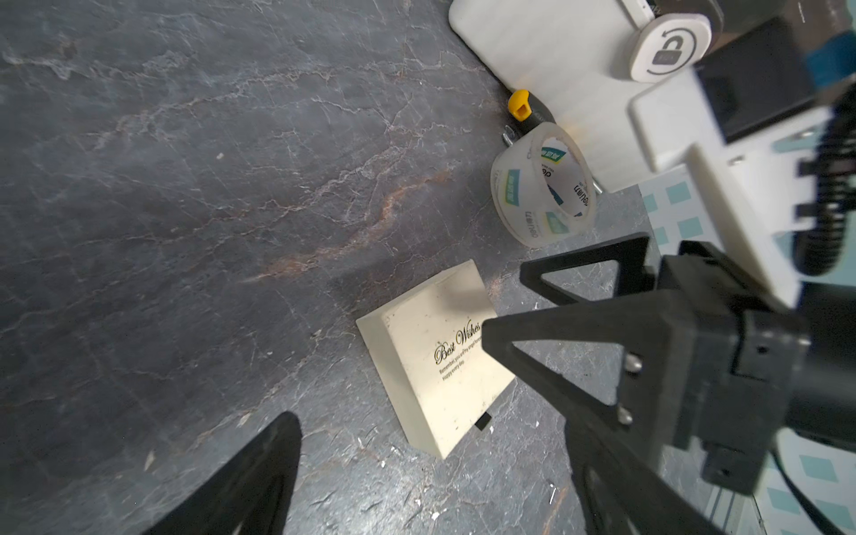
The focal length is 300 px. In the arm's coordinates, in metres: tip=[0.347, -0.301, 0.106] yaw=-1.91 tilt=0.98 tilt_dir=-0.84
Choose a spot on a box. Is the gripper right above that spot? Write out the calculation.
Box: at (435, 361)
Going straight down, the gripper lands at: (337, 406)
Offset right in the image ≈ 0.041 m
Offset up in the image ≈ 0.022 m
Image right, in the arm's axes = (cos(yaw), sin(yaw)) = (cos(-1.91), sin(-1.91)) = (-0.333, -0.943)
Image up, in the arm's axes = (-sin(yaw), cos(yaw)) = (0.943, -0.333)
Move = offset right × image right + offset up × image up = 0.041 × (-0.333, -0.943) + 0.022 × (0.943, -0.333) = (0.007, -0.046) m
Target = tip + move = (0.347, -0.301) + (0.007, -0.046) = (0.354, -0.347) m
Distance to move = √(0.007² + (-0.046)²) = 0.047 m
Lined up (within 0.02 m)? 0.047 ≥ 0.02, so no
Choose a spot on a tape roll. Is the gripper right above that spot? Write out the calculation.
Tape roll: at (542, 185)
Going straight down, the gripper lands at: (337, 406)
Offset right in the image ≈ 0.143 m
Offset up in the image ≈ 0.157 m
Image right, in the arm's axes = (cos(yaw), sin(yaw)) = (cos(-1.91), sin(-1.91)) = (-0.333, -0.943)
Image up, in the arm's axes = (-sin(yaw), cos(yaw)) = (0.943, -0.333)
Move = offset right × image right + offset up × image up = 0.143 × (-0.333, -0.943) + 0.157 × (0.943, -0.333) = (0.100, -0.187) m
Target = tip + move = (0.347, -0.301) + (0.100, -0.187) = (0.447, -0.488) m
Distance to move = √(0.100² + (-0.187)²) = 0.212 m
Lined up (within 0.02 m)? 0.212 ≥ 0.02, so no
